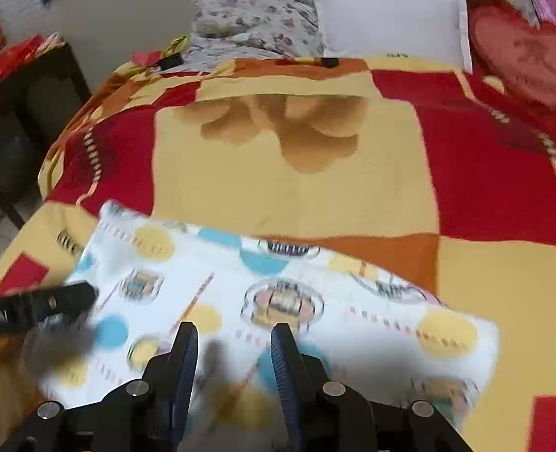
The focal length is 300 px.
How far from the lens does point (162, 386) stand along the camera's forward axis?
76 millimetres

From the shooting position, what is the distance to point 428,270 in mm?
167

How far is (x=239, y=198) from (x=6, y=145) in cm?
204.6

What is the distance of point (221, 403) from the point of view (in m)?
0.119

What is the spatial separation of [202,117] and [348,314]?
217 mm

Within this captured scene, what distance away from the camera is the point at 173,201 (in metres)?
0.253

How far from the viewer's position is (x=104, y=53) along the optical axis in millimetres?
1163

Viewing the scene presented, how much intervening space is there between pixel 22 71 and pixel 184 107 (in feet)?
4.612

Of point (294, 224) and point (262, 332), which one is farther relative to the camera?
point (294, 224)

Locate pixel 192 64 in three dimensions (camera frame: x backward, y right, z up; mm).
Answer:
(-676, -203, 423)

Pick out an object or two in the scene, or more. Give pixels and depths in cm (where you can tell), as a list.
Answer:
- red heart cushion (531, 58)
- white pillow (393, 21): 53.1 cm
- dark table (6, 107)

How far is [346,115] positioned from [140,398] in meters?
0.224

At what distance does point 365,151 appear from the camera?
0.211m

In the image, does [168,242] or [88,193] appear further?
[88,193]

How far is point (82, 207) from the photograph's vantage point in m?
0.293

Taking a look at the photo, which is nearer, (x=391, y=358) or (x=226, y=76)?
(x=391, y=358)

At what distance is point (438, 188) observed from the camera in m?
0.186

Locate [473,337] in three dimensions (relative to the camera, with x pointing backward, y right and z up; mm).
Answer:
(-115, 97, -50)
